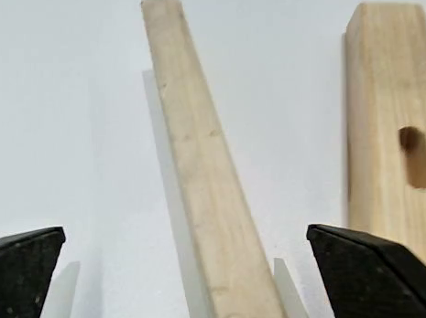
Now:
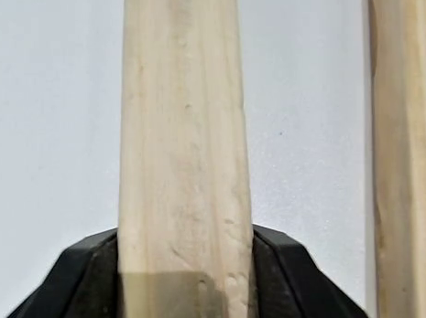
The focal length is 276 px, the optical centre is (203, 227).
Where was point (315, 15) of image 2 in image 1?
[300, 150]
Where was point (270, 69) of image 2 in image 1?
[262, 192]
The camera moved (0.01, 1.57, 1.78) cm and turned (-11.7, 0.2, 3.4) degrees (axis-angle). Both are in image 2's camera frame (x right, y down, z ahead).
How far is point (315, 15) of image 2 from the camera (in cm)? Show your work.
Match in image 1: (300, 150)
Lens distortion: small
Without the rotation = (300, 150) rotated by (11.7, -0.2, -3.4) degrees = (300, 78)
Disparity in y = 78 − 15 = 63 px
Pixels from centre = 78 − 227 = -149 px
Depth = (focal length × move down − pixels from centre × move ahead) / disparity = (276 × 1.57 − (-149) × 1.78) / 63 = (433.32 − (-265.22)) / 63 = 698.54 / 63 = 11.1 cm
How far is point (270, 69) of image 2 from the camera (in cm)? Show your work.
Match in image 1: (262, 192)
Lens distortion: small
Without the rotation = (262, 192) rotated by (11.7, -0.2, -3.4) degrees = (260, 129)
Disparity in y = 129 − 69 = 60 px
Pixels from centre = 129 − 227 = -98 px
Depth = (focal length × move down − pixels from centre × move ahead) / disparity = (276 × 1.57 − (-98) × 1.78) / 60 = (433.32 − (-174.44)) / 60 = 607.76 / 60 = 10.1 cm
